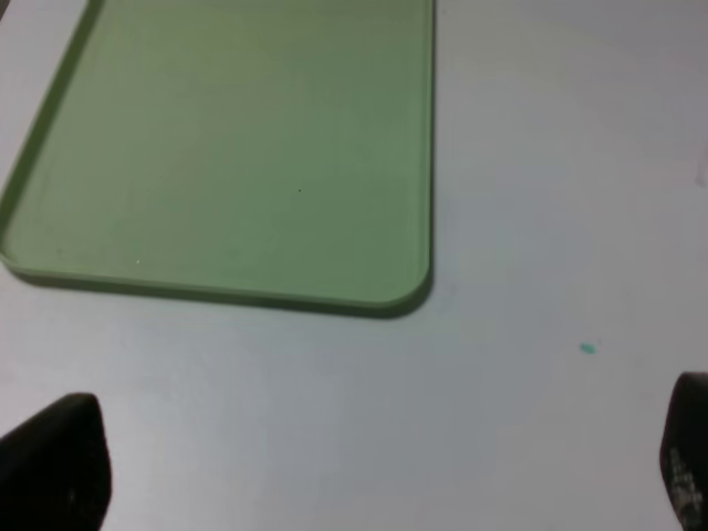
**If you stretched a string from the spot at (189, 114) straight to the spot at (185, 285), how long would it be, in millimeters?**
134 millimeters

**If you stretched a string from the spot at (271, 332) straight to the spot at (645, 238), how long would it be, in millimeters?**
243 millimeters

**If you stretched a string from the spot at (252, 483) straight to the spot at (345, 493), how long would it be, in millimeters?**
47 millimeters

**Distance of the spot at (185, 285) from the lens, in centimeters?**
39.2 centimeters

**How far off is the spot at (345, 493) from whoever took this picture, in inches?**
13.4 inches

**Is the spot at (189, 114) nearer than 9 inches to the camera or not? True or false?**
false

